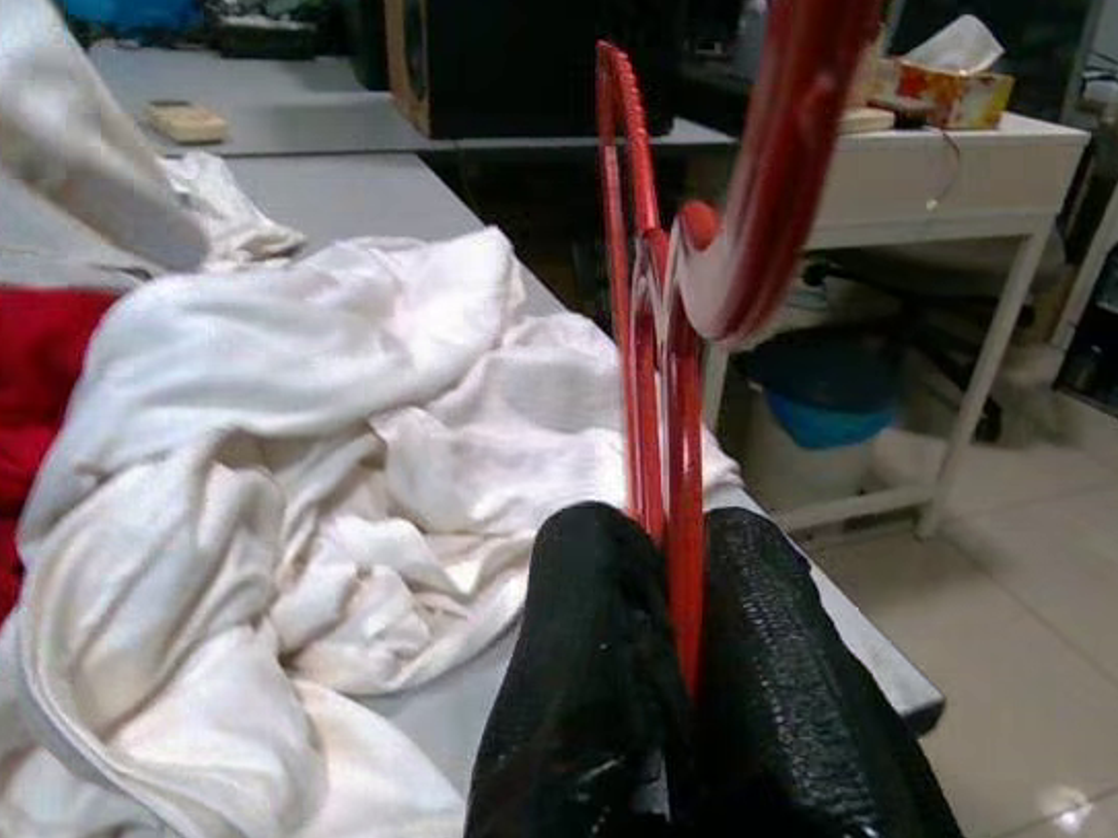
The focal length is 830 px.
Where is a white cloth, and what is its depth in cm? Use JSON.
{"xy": [309, 464], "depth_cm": 26.1}
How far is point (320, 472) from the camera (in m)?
0.263
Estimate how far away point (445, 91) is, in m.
0.828
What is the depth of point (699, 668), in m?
0.071
